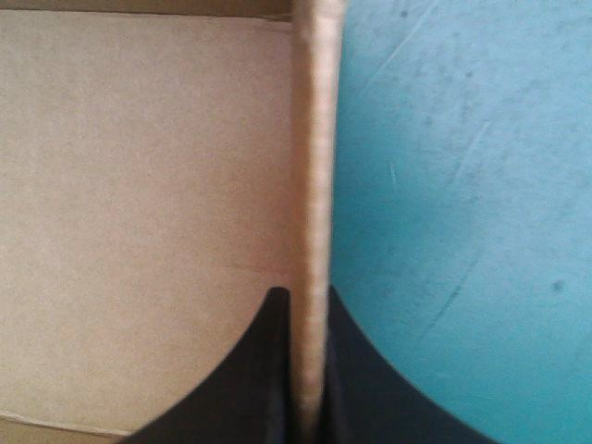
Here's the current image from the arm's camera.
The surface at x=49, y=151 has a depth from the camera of 7.3 inches.
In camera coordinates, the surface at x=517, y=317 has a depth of 7.1 inches.
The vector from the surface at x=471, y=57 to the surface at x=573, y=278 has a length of 3.6 inches.
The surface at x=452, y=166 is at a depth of 6.8 inches.
